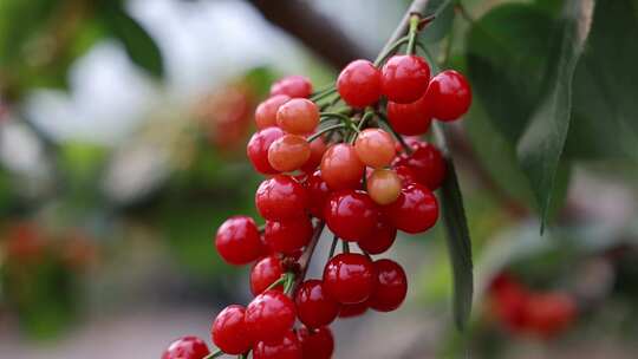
### Report the depth value at the pale unripe cherry located at (x=298, y=116). Give it in centimetres.
About 41.2 centimetres

### Is the breadth of the pale unripe cherry located at (x=298, y=116) smaller than 3 centimetres? Write 1 for yes and 0 for no.
1

### To pick up the cherry located at (x=414, y=209), how wide is it across? Give it in centimetres.
About 1.7 centimetres

